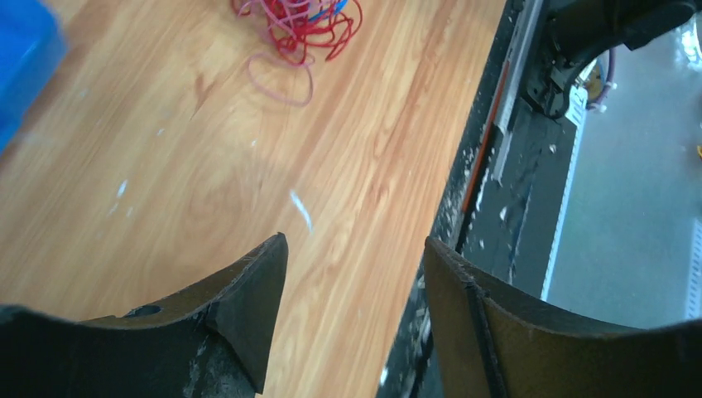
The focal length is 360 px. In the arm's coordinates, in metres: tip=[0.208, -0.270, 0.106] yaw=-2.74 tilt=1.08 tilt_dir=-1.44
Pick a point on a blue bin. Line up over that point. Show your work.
Blue bin: at (32, 43)
Spot straight below the gripper: (284, 244)
Offset right in the image ≈ -0.121 m
Offset up in the image ≈ 0.075 m
Image right, in the arm's axes = (cos(yaw), sin(yaw)) = (cos(-2.74), sin(-2.74)) = (-0.920, -0.391)
Image up, in the arm's axes = (-sin(yaw), cos(yaw)) = (0.391, -0.920)
Move = offset right * image right + offset up * image up = -0.121 * (-0.920, -0.391) + 0.075 * (0.391, -0.920) = (0.141, -0.022) m
New position = tip + move = (0.208, -0.270) + (0.141, -0.022) = (0.349, -0.292) m
Length of the move = sqrt(0.141^2 + (-0.022)^2) = 0.143 m
Lined up before the move (within 0.02 m)? 0.143 >= 0.02, so no
